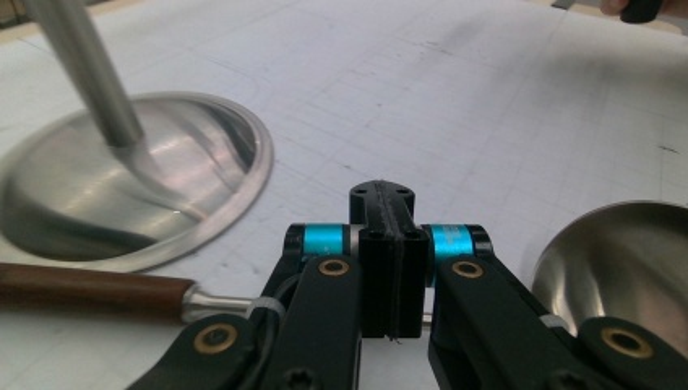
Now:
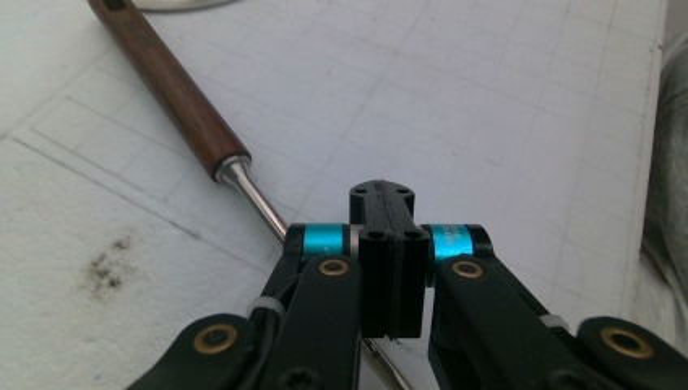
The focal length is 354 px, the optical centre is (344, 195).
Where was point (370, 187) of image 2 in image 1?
on the gripper
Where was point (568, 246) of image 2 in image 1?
out of view
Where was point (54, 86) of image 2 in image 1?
out of view
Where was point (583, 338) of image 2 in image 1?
on the gripper
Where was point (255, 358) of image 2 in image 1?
on the gripper
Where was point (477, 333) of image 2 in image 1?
on the gripper
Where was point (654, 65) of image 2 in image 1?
out of view
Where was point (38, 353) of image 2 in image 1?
out of view
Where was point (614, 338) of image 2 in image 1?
on the gripper
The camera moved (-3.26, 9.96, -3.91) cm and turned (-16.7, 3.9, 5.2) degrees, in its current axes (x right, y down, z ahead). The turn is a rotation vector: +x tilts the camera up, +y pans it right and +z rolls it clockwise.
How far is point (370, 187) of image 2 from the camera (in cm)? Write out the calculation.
Match in image 1: it moves with the camera, so can't triangulate
Depth ≈ 9.7 cm
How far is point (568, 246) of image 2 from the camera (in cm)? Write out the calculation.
Match in image 1: out of view, so can't triangulate
Depth ≈ 13.3 cm
